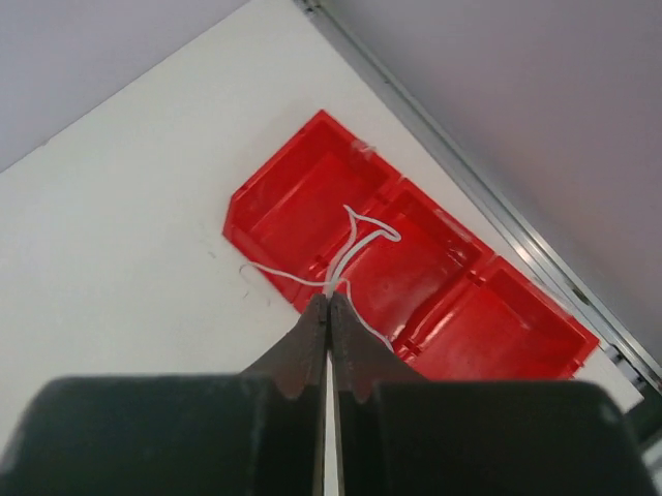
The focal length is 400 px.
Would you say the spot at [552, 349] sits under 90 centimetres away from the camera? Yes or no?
yes
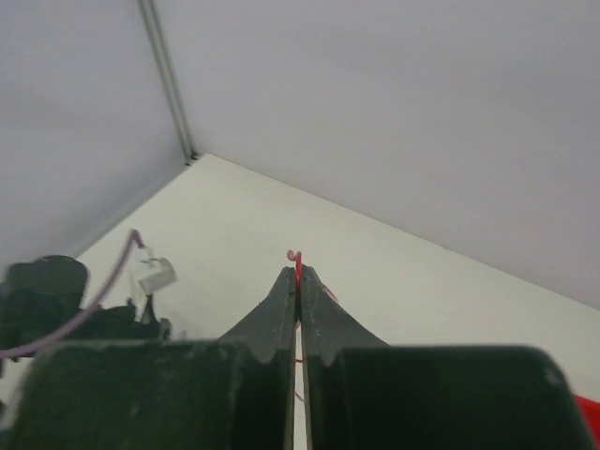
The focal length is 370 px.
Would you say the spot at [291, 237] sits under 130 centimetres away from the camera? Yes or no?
yes
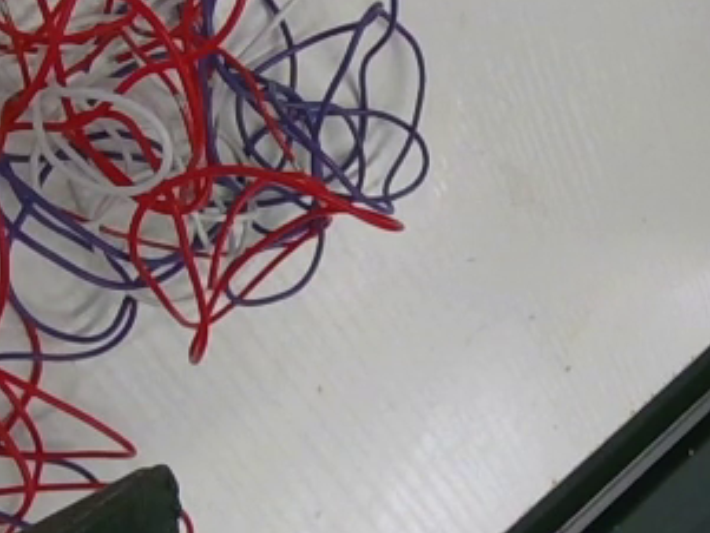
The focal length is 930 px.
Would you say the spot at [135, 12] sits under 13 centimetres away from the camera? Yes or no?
no
